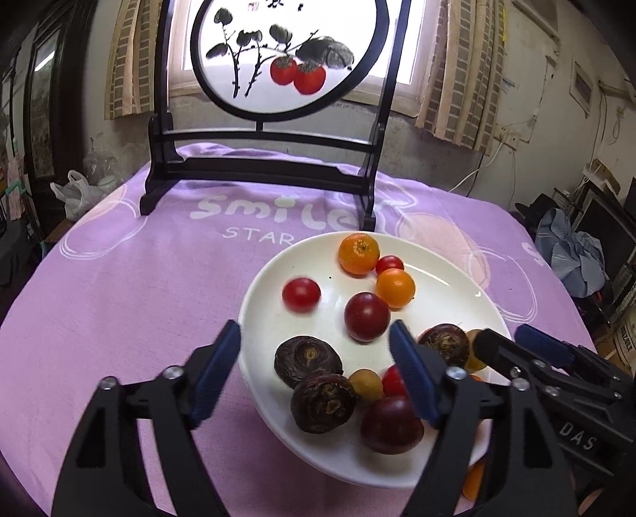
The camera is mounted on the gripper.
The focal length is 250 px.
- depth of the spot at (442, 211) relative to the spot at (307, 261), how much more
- 151mm.
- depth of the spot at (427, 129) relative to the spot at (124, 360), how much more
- 577mm.
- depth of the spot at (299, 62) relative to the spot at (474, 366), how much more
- 67mm.
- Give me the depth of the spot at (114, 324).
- 168mm.
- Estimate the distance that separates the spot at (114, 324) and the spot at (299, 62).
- 358mm.
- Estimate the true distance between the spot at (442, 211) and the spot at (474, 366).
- 312mm.
